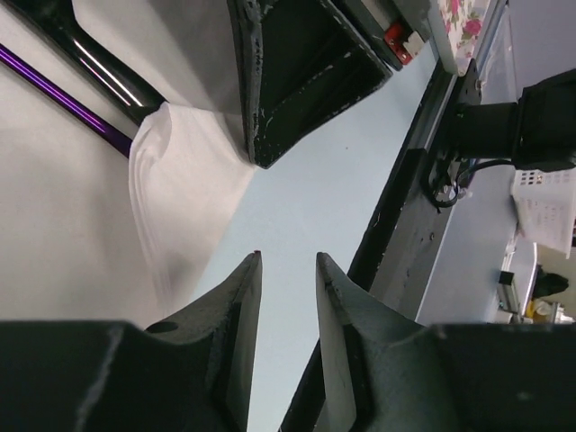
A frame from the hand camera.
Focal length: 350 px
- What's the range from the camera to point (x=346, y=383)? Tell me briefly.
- About 64 mm.
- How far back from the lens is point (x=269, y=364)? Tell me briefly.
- About 232 mm.
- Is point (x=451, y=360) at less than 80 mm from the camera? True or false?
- true
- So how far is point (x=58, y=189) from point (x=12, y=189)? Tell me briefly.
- ~14 mm
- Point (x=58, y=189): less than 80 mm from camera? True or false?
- false
